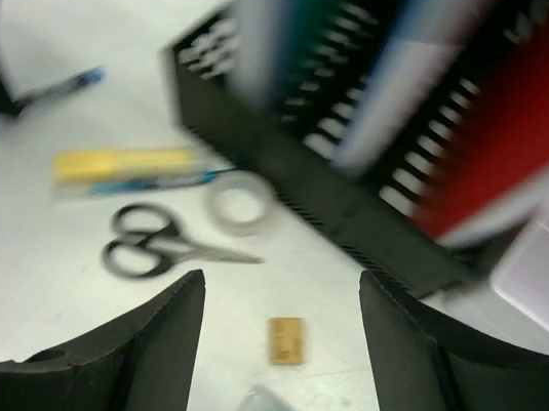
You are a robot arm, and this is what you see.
### depth of the small tan block at pixel x=286, y=339
Tell me briefly.
Roughly 0.287 m.

### depth of pixel x=7, y=91
Tell me briefly.
Roughly 0.297 m.

### depth of pixel x=55, y=43
Tell me briefly.
Roughly 0.360 m.

